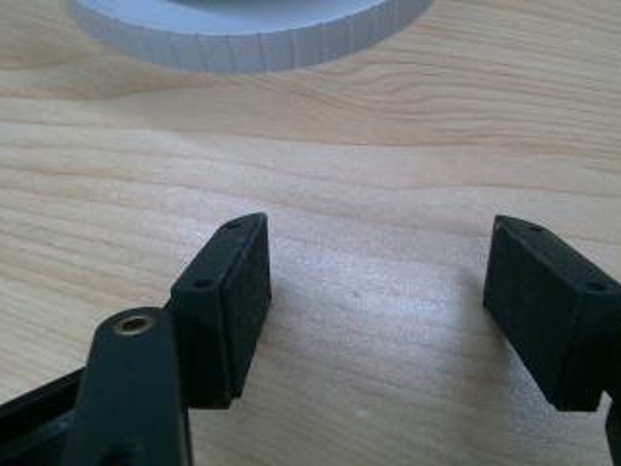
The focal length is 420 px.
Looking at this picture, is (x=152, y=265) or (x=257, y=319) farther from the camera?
(x=152, y=265)

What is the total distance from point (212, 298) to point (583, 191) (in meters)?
0.11

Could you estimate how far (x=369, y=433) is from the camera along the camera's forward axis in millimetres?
91

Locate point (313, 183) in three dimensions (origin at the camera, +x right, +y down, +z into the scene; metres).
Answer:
(0.001, -0.015, 0.125)

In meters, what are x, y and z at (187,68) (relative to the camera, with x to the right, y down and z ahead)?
(-0.043, -0.057, 0.151)

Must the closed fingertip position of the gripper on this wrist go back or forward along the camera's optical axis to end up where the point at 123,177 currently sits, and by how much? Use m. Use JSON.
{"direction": "forward", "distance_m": 0.019}

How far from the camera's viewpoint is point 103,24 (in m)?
0.15

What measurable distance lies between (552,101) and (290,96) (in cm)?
8.8

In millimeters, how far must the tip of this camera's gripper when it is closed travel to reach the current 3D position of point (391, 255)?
4

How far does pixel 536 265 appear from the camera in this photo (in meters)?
0.07

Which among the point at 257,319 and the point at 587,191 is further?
the point at 587,191

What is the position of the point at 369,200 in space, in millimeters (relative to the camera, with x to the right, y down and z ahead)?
(17, -9, 120)

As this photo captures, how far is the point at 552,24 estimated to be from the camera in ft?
0.51

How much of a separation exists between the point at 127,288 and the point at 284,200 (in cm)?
4.7

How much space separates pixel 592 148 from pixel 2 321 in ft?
0.56

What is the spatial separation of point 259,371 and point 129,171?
7.3 centimetres

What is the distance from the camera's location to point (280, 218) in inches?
4.70

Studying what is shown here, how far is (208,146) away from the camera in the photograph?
0.439 ft

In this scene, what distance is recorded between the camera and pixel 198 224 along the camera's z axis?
0.395 ft

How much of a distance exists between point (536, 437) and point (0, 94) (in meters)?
0.19

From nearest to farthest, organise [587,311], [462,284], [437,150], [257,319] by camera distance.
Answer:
[587,311] → [257,319] → [462,284] → [437,150]

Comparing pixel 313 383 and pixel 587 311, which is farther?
pixel 313 383

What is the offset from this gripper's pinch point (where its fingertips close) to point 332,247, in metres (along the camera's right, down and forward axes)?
(-0.012, -0.003, 0.003)

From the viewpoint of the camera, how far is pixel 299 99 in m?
0.14

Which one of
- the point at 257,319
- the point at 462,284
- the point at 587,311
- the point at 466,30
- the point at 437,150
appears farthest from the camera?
the point at 466,30

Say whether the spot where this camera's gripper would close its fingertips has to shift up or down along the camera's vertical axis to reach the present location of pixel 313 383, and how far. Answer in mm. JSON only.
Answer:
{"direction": "down", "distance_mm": 28}

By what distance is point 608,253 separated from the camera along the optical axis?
0.11 m
